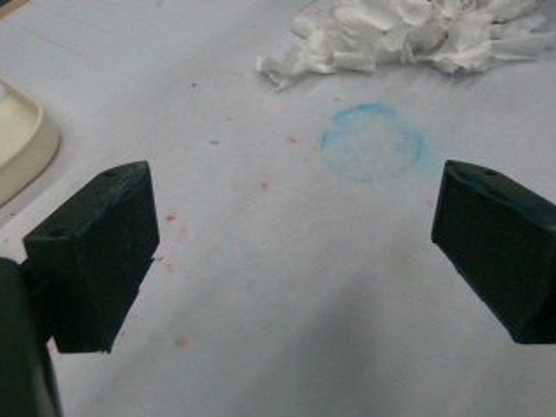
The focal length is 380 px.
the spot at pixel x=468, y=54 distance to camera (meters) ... 0.19
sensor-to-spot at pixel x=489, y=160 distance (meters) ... 0.15
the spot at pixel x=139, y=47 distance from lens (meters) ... 0.26
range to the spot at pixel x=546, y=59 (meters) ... 0.18
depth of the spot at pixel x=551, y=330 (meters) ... 0.07
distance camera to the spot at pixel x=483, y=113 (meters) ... 0.17
